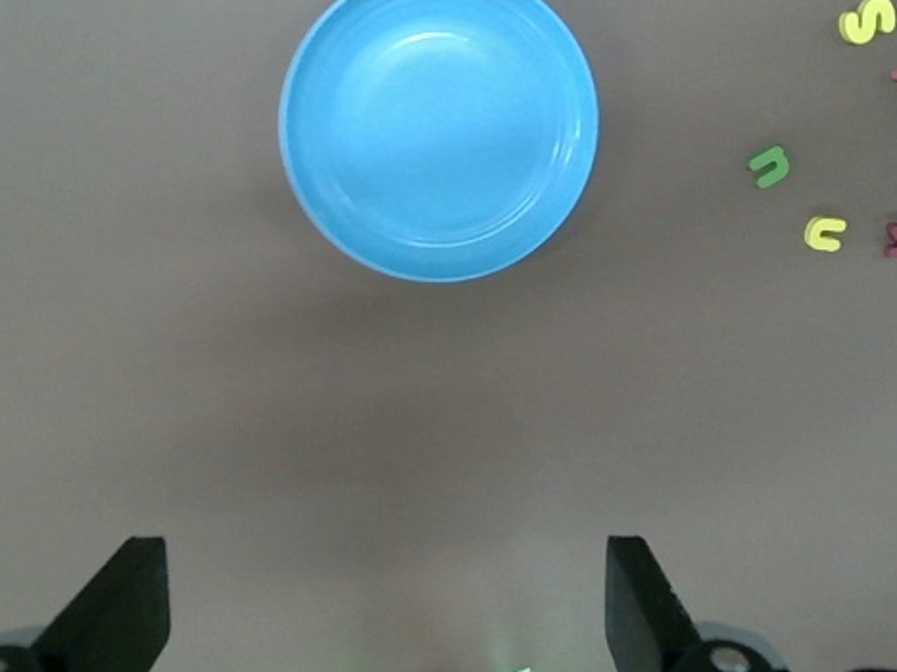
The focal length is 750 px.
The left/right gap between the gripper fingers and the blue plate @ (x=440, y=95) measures 13 mm to the right.
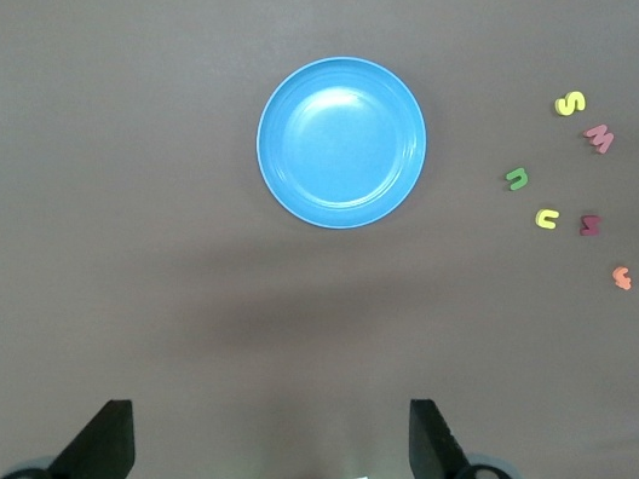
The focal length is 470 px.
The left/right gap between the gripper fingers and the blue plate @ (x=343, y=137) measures 58 mm to the right.
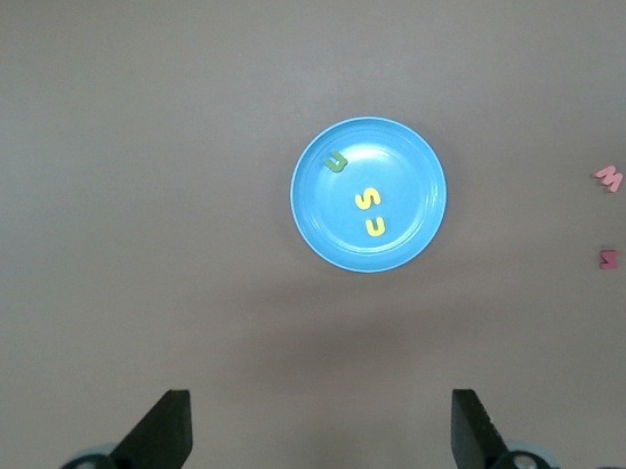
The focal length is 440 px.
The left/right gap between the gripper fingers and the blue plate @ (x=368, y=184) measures 32 mm to the right.
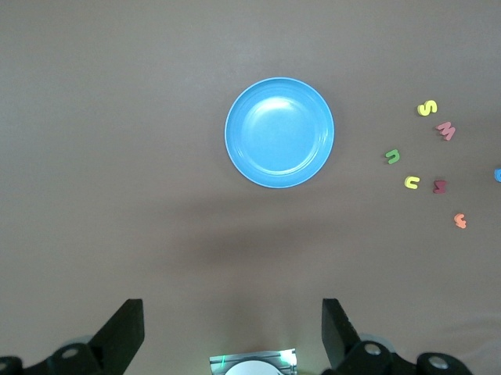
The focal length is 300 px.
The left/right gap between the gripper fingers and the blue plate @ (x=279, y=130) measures 58 mm to the right.
